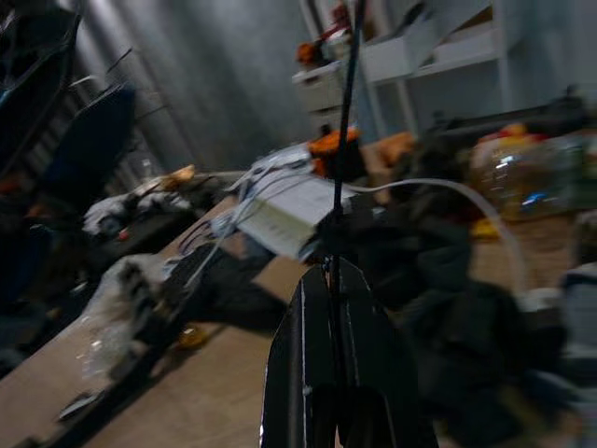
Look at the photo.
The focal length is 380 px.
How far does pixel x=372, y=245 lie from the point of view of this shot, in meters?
0.294
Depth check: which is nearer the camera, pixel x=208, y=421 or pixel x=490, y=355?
pixel x=490, y=355
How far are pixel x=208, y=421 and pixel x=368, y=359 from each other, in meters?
0.304
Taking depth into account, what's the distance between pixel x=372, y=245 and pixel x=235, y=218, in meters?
0.225
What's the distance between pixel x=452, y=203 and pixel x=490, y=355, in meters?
0.182
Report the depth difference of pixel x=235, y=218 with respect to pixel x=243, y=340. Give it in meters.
0.084
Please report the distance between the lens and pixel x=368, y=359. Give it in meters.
0.068
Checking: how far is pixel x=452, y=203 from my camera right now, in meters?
0.348
